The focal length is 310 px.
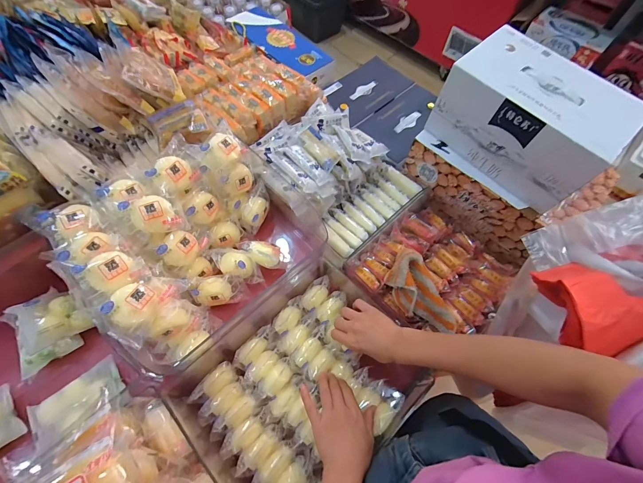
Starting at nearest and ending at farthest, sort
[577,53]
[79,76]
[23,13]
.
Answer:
[79,76], [23,13], [577,53]

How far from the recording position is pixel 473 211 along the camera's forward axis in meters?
0.65

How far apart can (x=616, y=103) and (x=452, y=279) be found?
0.38 metres

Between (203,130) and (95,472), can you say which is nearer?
(95,472)

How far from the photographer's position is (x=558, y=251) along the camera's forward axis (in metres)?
0.49

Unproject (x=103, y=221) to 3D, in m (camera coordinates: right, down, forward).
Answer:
(-0.318, -0.029, 0.450)

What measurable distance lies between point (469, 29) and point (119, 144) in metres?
2.00

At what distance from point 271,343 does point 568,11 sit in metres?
2.11

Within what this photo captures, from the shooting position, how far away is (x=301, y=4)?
2.12 m

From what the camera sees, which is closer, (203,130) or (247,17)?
(203,130)

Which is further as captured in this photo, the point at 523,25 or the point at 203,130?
the point at 523,25

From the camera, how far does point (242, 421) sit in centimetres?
51.0

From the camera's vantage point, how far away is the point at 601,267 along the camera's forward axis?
45.1 cm

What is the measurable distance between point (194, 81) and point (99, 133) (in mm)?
257

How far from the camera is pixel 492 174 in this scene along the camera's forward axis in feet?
1.92

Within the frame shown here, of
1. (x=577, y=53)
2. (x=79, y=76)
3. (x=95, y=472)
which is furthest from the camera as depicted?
(x=577, y=53)

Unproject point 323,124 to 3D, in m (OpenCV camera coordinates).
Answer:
(0.004, -0.258, 0.686)

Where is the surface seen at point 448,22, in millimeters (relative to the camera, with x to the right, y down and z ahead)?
(760, -1309, 1847)

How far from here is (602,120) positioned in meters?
0.47

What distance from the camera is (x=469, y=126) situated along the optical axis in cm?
56.4

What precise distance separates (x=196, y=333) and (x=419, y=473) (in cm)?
35.6

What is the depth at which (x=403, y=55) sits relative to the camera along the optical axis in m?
2.17

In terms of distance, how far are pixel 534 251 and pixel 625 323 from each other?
15.9 centimetres
